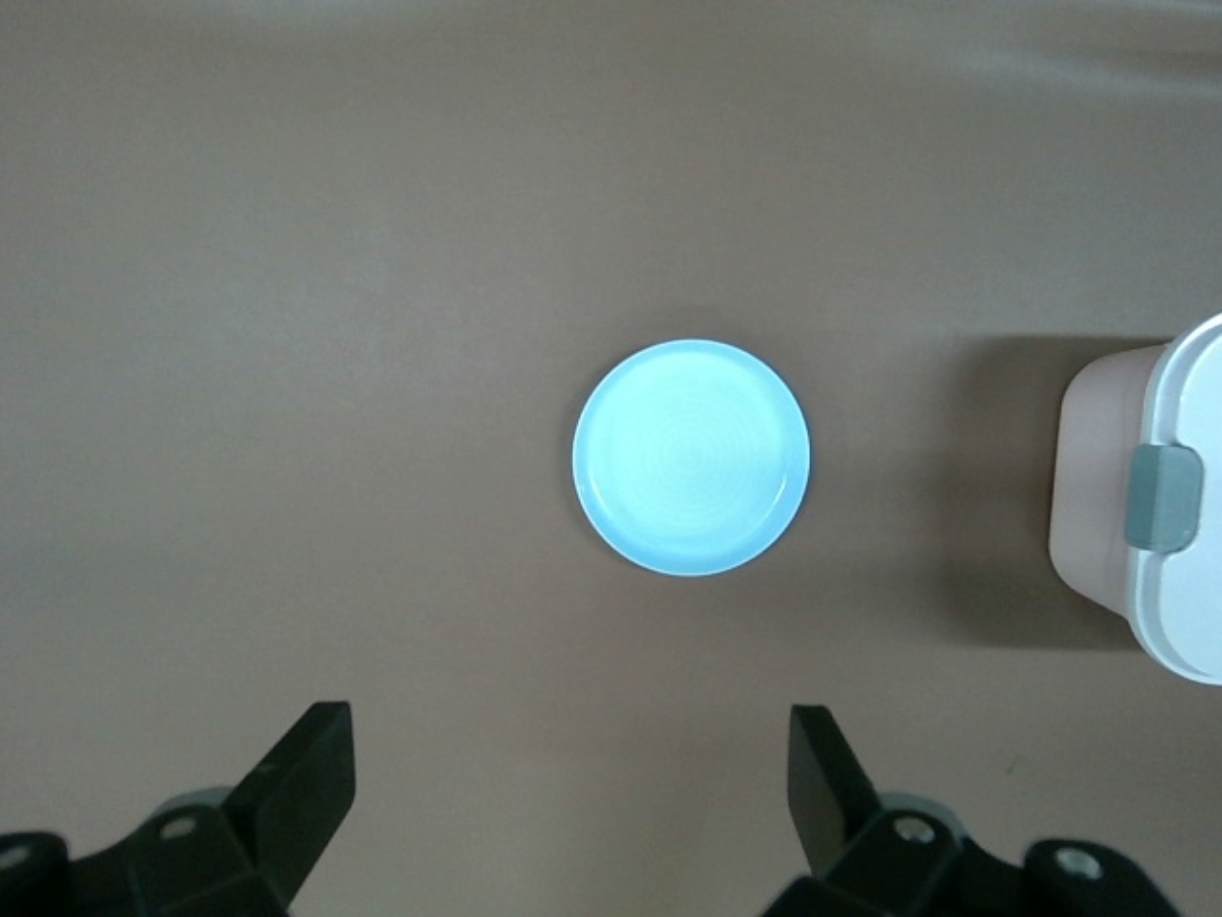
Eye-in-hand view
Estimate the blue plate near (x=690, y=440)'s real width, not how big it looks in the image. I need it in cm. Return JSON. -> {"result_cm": 18.5}
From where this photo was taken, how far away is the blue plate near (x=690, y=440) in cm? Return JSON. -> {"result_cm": 59.4}
